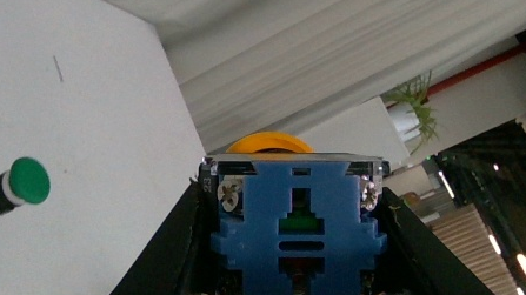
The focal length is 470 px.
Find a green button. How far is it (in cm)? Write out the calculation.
Location: (27, 179)
Opposite edges: (30, 158), (30, 202)
Apparent size = 202 - 158 = 44 px
Real size ≈ 3.4 cm
Distance from the camera = focal length · real size / apparent size = 470 · 3.4 / 44 = 36.3 cm
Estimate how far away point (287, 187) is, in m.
0.081
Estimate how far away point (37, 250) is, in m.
0.422
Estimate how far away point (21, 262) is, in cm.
40.2
